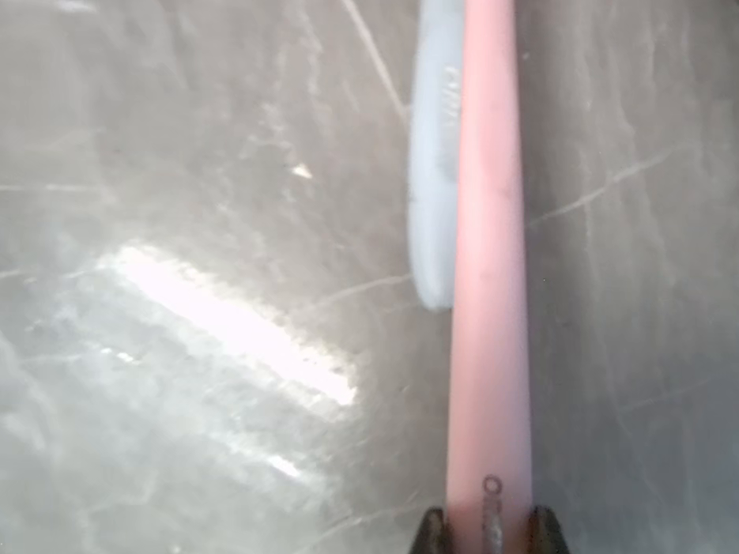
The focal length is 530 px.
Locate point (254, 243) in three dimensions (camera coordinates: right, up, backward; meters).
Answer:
(-0.021, 0.006, -0.109)

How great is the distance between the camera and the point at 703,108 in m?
0.087

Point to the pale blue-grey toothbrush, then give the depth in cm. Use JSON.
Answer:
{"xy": [435, 115], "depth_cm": 9.2}

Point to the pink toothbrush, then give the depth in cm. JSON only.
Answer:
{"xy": [486, 182], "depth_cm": 8.6}

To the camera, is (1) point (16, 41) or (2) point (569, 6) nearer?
(2) point (569, 6)

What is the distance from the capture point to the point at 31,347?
12.2 centimetres

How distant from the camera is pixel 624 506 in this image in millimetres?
104

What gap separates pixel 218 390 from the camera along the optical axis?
0.381ft

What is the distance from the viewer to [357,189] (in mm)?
103

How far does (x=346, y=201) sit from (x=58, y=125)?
54 mm

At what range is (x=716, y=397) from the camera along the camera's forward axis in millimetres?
96

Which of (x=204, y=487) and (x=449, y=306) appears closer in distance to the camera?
(x=449, y=306)

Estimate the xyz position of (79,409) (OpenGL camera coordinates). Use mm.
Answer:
(-55, -24, -123)

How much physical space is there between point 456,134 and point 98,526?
4.08 inches

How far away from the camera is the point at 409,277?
0.342ft

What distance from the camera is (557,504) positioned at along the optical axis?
0.107 m

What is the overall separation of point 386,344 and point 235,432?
0.035m

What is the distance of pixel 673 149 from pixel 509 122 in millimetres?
34
